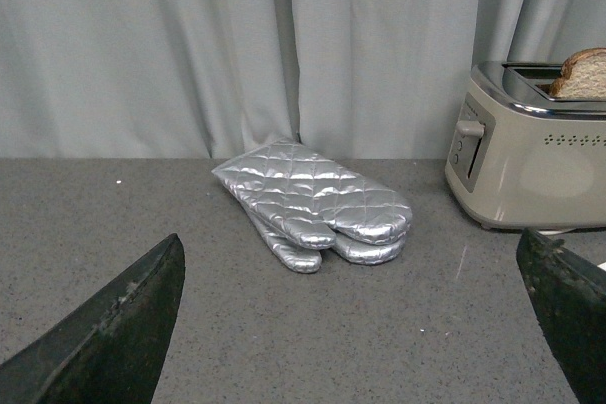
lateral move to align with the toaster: 26.0 centimetres to the right.
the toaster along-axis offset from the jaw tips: 32.7 centimetres.
